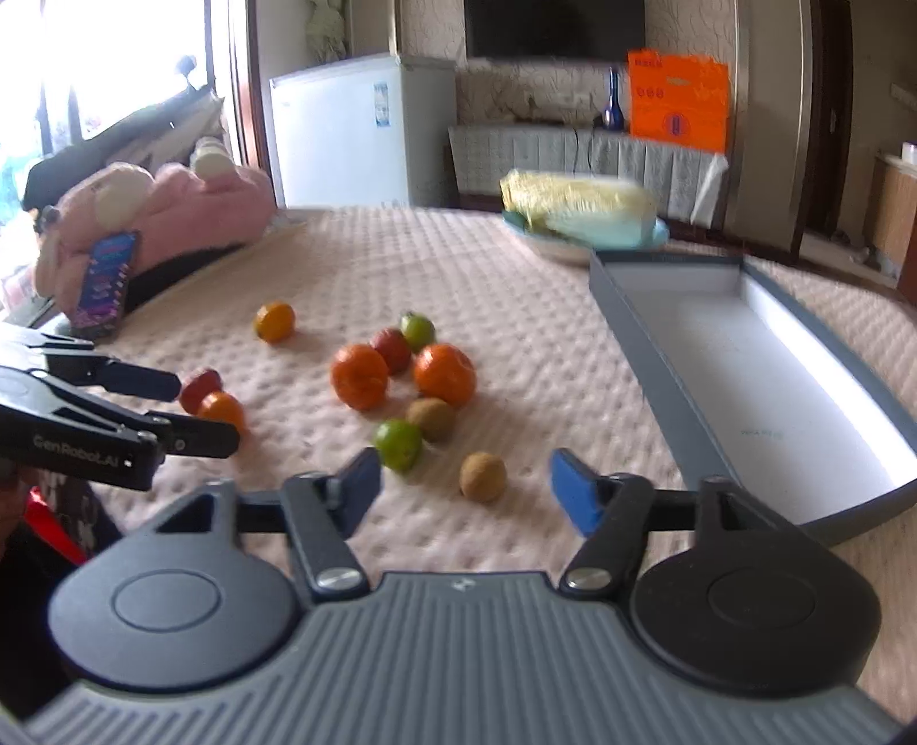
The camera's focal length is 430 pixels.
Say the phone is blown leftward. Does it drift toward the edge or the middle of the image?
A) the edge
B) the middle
A) the edge
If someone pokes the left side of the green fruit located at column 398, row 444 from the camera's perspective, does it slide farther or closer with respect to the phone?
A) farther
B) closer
A) farther
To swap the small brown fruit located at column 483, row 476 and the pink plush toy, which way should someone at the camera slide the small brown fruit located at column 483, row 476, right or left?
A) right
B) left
B) left
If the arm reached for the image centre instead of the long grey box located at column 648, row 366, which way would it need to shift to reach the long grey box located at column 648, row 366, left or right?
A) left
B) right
B) right
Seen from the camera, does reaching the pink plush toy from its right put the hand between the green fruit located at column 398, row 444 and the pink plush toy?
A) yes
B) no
A) yes
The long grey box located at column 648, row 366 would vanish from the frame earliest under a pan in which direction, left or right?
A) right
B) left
B) left
